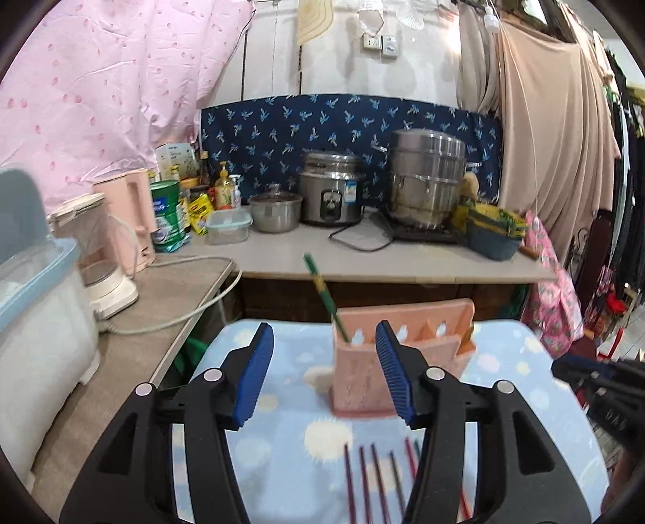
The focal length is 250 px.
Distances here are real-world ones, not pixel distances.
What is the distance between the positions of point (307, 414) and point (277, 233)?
0.62 meters

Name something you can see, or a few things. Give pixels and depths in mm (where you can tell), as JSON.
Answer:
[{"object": "pink holder", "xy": [363, 379], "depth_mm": 250}, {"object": "back counter", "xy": [403, 262], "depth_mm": 649}, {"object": "green chopstick", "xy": [325, 297]}]

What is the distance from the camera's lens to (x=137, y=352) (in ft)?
0.92

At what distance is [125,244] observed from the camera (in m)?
0.43

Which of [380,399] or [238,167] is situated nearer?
[380,399]

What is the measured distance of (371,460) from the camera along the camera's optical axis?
224 mm

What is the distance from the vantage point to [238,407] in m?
0.06

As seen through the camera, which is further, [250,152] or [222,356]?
[250,152]

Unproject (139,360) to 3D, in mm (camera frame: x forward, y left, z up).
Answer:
(266, 268, -145)

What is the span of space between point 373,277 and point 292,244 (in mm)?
272

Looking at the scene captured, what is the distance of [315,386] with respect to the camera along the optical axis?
0.34m

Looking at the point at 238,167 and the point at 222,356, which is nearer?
the point at 222,356

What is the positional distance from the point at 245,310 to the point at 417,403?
769 mm

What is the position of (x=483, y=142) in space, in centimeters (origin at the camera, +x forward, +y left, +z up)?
(87.4, -73.7, 54.6)

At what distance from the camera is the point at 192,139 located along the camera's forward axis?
3.113 feet

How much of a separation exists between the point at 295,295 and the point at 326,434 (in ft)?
1.61

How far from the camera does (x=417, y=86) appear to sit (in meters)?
0.93

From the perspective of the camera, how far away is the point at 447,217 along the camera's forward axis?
772mm
